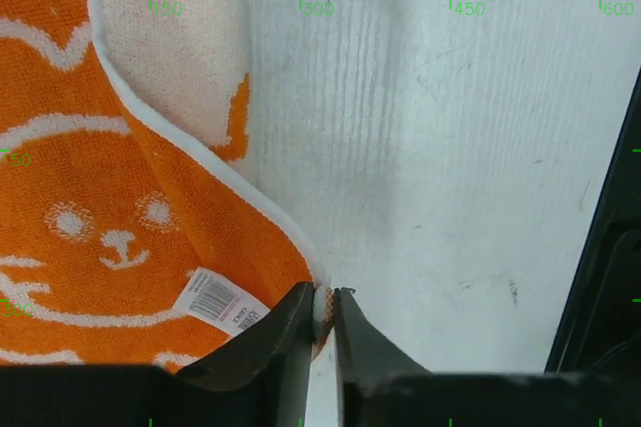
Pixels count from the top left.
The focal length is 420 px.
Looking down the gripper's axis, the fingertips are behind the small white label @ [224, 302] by 0.6 inches.
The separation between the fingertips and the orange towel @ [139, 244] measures 3.3 inches.
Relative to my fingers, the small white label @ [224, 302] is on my left.
